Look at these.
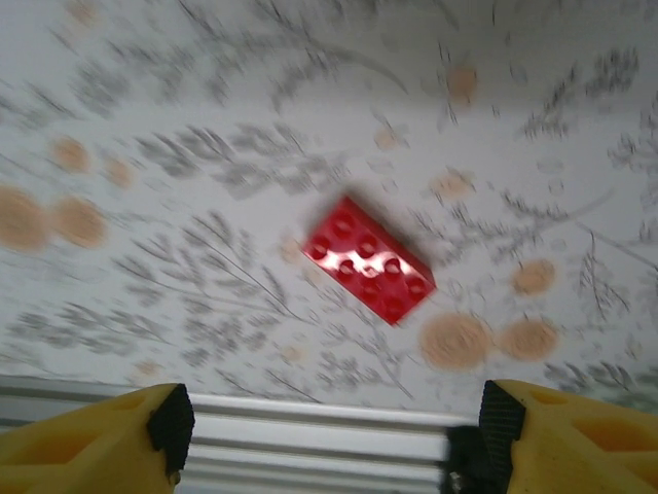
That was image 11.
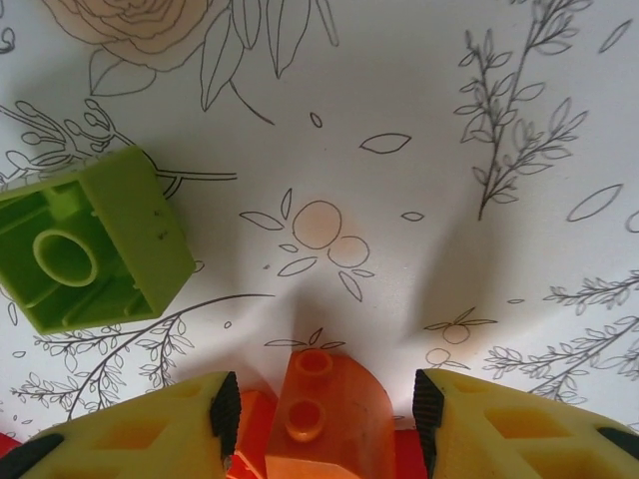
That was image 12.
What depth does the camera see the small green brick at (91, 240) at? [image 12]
About 2.9 inches.

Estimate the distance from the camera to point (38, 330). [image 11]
Somewhere near 10.1 inches.

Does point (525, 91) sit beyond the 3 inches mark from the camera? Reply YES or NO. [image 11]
YES

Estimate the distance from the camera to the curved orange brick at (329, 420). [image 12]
3.6 inches, roughly.

